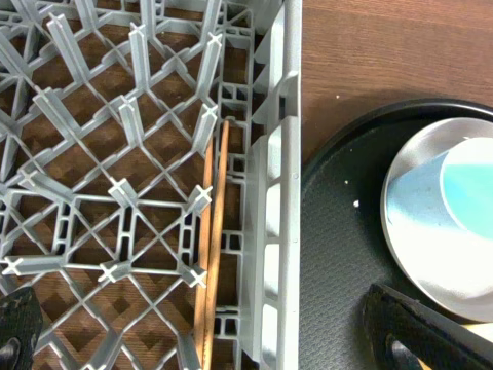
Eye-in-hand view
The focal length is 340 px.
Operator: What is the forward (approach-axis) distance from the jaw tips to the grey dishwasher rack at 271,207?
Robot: 137 millimeters
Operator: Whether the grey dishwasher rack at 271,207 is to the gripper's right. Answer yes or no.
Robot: yes
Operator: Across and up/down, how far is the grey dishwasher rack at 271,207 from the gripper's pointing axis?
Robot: 48 millimeters to the right; 47 millimeters down
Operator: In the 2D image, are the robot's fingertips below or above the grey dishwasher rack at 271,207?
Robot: below
